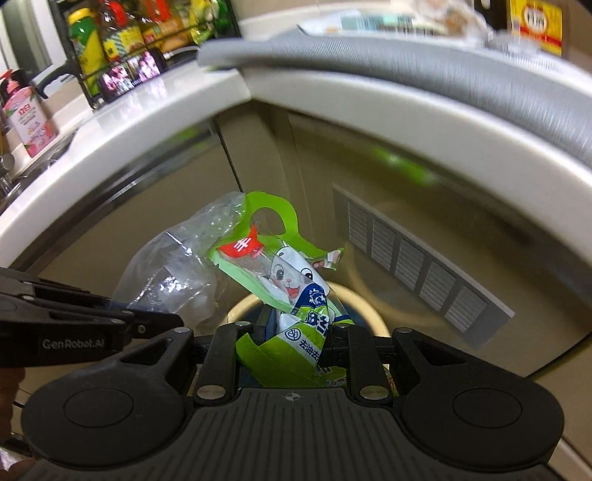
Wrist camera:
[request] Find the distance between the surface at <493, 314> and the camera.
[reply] 18.4 centimeters
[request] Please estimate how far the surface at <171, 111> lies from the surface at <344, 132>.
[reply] 18.4 centimeters
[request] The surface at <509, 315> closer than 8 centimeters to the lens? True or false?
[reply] False
